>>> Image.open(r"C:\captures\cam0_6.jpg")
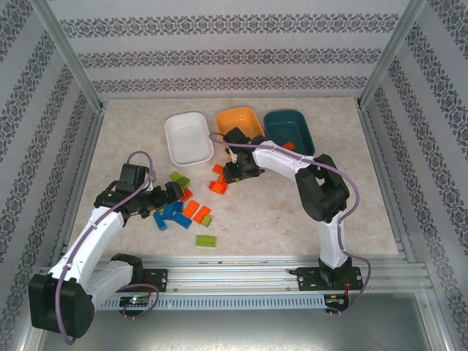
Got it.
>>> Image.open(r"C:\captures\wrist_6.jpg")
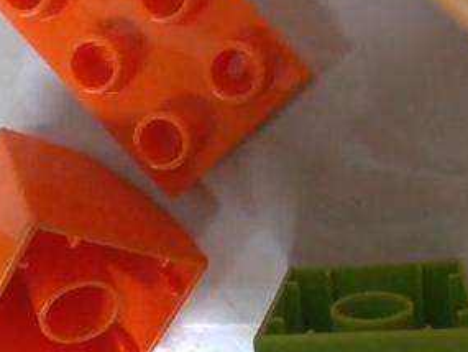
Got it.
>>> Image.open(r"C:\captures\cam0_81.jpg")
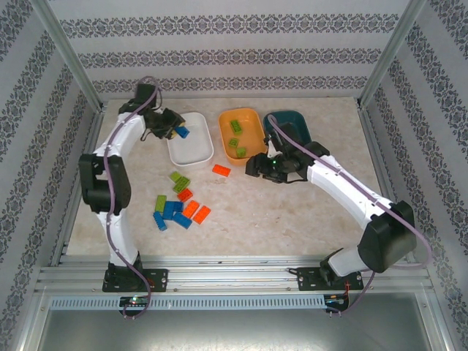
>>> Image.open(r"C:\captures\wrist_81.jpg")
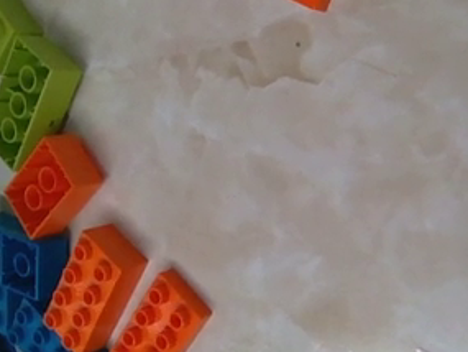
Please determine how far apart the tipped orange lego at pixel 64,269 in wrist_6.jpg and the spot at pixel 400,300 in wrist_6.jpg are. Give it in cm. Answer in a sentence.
Measured in 3D, the distance from the tipped orange lego at pixel 64,269 in wrist_6.jpg to the spot at pixel 400,300 in wrist_6.jpg is 5.2 centimeters.
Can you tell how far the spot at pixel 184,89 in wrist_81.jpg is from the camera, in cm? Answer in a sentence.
Relative to the camera, the spot at pixel 184,89 in wrist_81.jpg sits at a depth of 30.6 centimeters.
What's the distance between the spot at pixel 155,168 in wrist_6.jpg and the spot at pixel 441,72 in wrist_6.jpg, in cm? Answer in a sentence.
The spot at pixel 155,168 in wrist_6.jpg and the spot at pixel 441,72 in wrist_6.jpg sit about 5.0 centimeters from each other.
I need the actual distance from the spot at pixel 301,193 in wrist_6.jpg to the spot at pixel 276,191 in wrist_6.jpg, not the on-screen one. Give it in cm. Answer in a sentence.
Measured in 3D, the distance from the spot at pixel 301,193 in wrist_6.jpg to the spot at pixel 276,191 in wrist_6.jpg is 0.4 centimeters.
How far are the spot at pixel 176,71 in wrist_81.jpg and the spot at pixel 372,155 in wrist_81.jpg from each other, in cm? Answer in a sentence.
The spot at pixel 372,155 in wrist_81.jpg lies at a distance from the spot at pixel 176,71 in wrist_81.jpg of about 10.6 centimeters.
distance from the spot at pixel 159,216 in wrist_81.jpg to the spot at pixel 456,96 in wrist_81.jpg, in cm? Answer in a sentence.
The Euclidean distance from the spot at pixel 159,216 in wrist_81.jpg to the spot at pixel 456,96 in wrist_81.jpg measures 15.8 centimeters.
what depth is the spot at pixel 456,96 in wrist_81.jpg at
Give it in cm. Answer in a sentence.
Measured from the camera, the spot at pixel 456,96 in wrist_81.jpg is 23.1 centimeters away.
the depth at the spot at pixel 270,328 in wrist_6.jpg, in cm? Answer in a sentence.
The camera sees the spot at pixel 270,328 in wrist_6.jpg at a depth of 9.2 centimeters.
